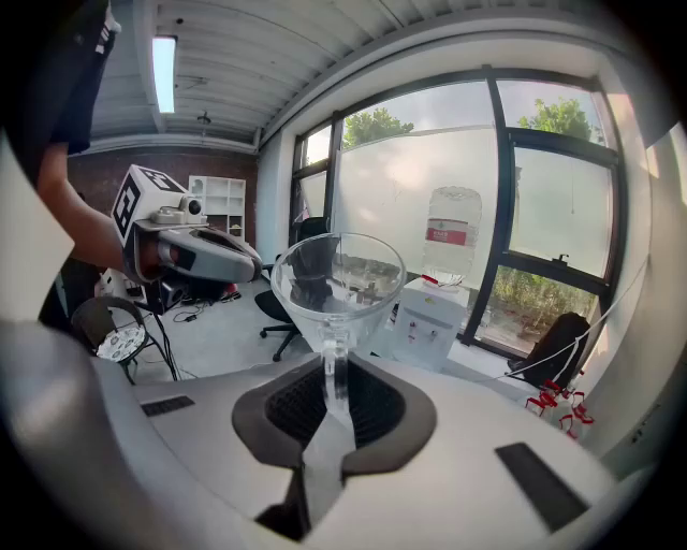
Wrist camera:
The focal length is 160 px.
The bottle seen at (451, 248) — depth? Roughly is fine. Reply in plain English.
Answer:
The bottle seen at (451, 248) appears at a camera distance of 24 inches.
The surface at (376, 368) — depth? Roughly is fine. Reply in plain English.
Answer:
The surface at (376, 368) appears at a camera distance of 3 inches.
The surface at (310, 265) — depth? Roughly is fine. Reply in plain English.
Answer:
The surface at (310, 265) appears at a camera distance of 5 inches.
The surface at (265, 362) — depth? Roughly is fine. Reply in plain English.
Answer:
The surface at (265, 362) appears at a camera distance of 45 inches.
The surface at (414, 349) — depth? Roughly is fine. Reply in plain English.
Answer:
The surface at (414, 349) appears at a camera distance of 30 inches.
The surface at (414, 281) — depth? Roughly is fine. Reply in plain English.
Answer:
The surface at (414, 281) appears at a camera distance of 32 inches.
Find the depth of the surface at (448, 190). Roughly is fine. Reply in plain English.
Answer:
The z-distance from the camera to the surface at (448, 190) is 24 inches.
